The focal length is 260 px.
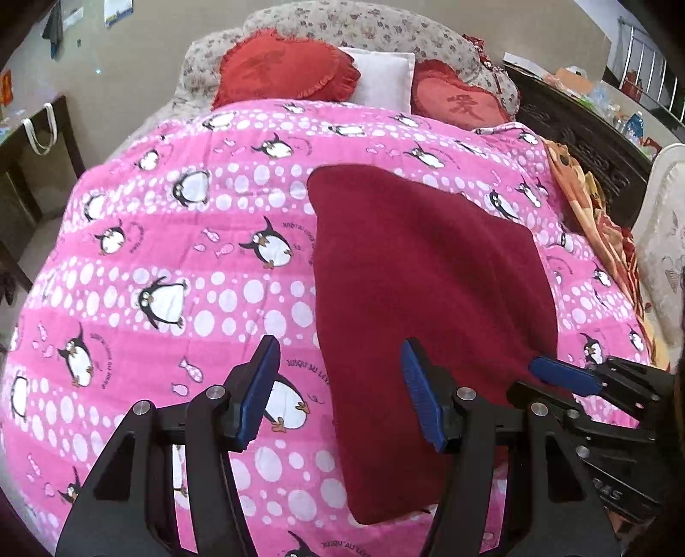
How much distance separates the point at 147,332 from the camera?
6.99 inches

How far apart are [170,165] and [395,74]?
0.718 meters

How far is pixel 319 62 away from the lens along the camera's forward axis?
0.511 meters

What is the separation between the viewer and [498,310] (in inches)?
6.41

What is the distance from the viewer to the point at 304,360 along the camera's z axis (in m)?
0.188

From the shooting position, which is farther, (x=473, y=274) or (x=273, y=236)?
(x=273, y=236)

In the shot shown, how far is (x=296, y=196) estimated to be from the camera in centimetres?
26.8

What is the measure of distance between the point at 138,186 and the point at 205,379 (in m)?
0.263

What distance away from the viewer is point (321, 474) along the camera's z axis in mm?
142

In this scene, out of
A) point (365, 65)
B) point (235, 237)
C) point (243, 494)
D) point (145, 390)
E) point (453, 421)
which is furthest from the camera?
point (365, 65)

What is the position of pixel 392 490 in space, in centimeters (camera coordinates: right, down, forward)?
(3.1, 12.2, 11.5)

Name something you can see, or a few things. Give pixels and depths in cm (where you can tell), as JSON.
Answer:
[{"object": "orange patterned blanket", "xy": [600, 223]}, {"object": "white chair", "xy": [664, 240]}, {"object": "dark red garment", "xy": [428, 309]}, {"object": "white pillow", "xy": [381, 77], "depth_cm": 60.4}, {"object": "pink penguin blanket", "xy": [171, 266], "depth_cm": 21.7}]

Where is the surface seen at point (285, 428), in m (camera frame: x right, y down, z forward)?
(-0.037, 0.101, 0.157)

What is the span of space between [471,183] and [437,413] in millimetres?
291

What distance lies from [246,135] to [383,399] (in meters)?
0.335

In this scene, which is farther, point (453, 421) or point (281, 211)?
point (281, 211)

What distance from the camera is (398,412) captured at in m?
0.136

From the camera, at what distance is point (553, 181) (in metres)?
0.399
